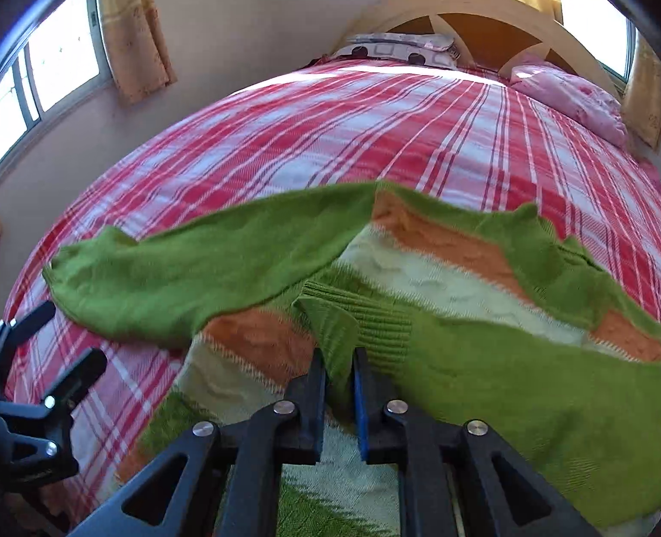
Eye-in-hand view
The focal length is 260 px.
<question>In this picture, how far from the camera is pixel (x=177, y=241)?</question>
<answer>about 21.2 cm</answer>
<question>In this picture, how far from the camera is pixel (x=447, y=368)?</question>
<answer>about 10.3 cm</answer>
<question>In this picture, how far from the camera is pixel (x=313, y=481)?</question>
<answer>about 9.5 cm</answer>
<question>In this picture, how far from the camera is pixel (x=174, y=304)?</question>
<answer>about 15.9 cm</answer>
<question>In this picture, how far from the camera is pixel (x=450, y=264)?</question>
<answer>about 17.0 cm</answer>
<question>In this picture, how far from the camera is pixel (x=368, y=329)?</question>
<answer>about 12.5 cm</answer>
